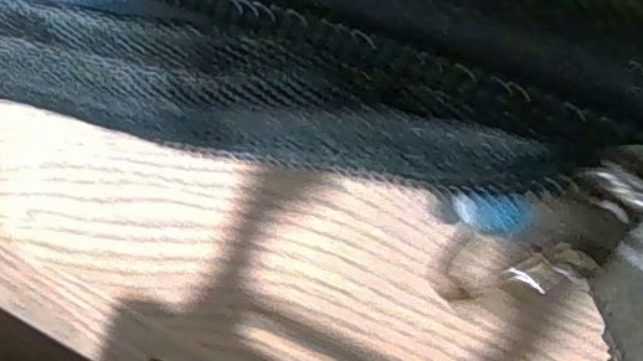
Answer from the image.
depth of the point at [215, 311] Close to 326 mm.
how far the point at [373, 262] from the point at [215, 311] Looks like 77 mm.
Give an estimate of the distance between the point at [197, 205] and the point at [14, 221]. Approximately 105 mm.
